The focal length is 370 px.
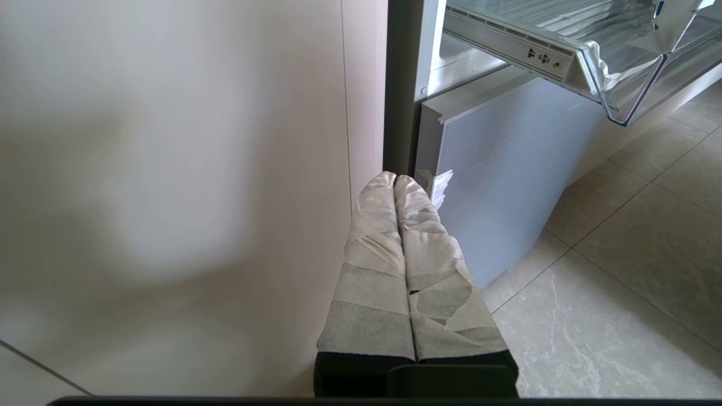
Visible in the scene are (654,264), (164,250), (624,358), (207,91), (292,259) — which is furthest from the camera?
(654,264)

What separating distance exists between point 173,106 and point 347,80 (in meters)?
0.201

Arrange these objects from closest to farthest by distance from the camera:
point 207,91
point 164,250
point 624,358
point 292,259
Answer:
point 207,91 → point 164,250 → point 292,259 → point 624,358

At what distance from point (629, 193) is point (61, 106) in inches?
66.76

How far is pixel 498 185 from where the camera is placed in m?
0.728

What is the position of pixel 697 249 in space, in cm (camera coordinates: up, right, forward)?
(-15.2, 115.8, 124.8)

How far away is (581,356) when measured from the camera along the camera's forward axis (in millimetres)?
1029

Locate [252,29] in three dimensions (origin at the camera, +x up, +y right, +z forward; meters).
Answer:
(0.165, -0.096, 0.351)

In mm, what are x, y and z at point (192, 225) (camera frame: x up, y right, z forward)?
(-24, -198, 452)

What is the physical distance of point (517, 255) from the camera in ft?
3.762

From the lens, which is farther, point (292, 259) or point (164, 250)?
point (292, 259)

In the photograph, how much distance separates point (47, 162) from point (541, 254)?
1.296 metres

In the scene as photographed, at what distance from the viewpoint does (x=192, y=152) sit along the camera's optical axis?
39.2 cm

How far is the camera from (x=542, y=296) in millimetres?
1147

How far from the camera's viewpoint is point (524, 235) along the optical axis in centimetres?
105.8

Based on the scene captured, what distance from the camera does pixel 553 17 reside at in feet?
2.006

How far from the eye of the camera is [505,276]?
119.6 cm

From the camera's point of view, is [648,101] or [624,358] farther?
[624,358]

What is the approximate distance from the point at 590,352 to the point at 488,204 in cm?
63.8

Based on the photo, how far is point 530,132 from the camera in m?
0.676

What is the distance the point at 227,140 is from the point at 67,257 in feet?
0.657

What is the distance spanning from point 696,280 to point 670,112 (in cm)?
89.7
